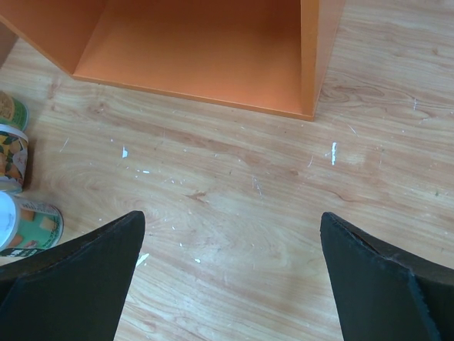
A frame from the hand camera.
Measured left/right from the fingertips, the green-labelled can at (14, 113) sits 12 inches to the left.
The Euclidean distance from the gripper fingertips to the white lid at (25, 137) is 15 inches.
